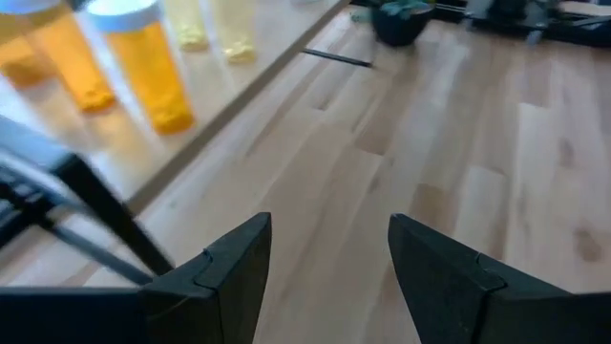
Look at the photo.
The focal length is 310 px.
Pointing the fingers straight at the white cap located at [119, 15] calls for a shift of 9.0 cm left and 7.4 cm up.
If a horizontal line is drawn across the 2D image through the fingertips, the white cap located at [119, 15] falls above it.
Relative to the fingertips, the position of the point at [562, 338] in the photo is lower.
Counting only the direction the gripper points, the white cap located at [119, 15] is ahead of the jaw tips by 4.8 cm.
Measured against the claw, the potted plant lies right.
